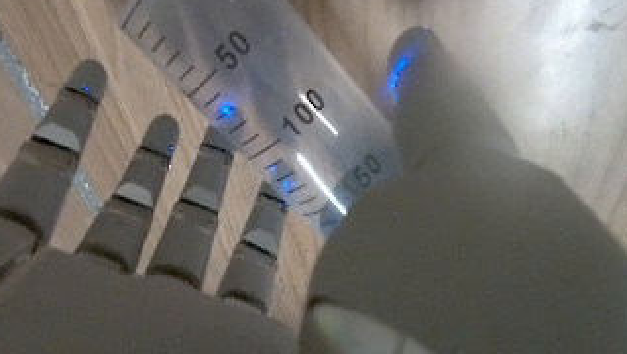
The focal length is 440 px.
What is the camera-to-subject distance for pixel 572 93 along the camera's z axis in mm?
161

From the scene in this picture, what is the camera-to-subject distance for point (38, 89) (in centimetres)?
24.4

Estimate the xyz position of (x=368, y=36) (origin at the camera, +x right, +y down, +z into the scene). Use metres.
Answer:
(0.019, -0.047, 0.166)

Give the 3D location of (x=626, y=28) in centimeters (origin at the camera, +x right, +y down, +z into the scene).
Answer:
(8.8, -4.0, 14.4)

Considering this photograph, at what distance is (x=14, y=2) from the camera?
0.667 feet

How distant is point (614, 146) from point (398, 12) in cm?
8.5

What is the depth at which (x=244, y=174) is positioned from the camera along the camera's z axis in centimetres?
23.9

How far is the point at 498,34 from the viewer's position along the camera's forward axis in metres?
0.154

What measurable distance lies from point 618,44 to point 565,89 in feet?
0.059

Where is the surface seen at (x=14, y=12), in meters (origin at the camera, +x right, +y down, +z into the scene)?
(-0.157, -0.080, 0.207)

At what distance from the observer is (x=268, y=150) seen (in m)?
0.138

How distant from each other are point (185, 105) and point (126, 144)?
0.205 ft

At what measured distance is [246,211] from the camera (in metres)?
0.258

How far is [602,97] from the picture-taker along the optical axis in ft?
0.524

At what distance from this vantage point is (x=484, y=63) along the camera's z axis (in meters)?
0.162
